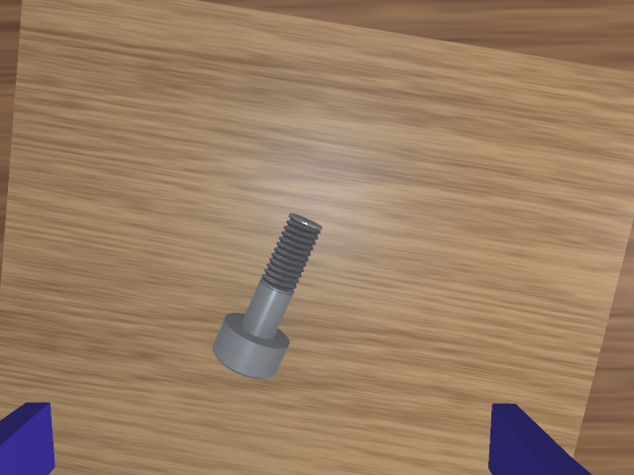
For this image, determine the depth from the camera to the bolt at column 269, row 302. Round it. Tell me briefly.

The camera is 20cm from the bolt at column 269, row 302.

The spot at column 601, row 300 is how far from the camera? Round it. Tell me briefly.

Roughly 22cm from the viewpoint.

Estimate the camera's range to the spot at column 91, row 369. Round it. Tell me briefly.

Approximately 23cm.

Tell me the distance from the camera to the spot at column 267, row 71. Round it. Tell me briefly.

I'd say 21cm.

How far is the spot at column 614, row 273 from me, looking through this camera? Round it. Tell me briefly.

I'd say 22cm.

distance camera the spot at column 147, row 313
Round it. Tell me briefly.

Its depth is about 23cm.

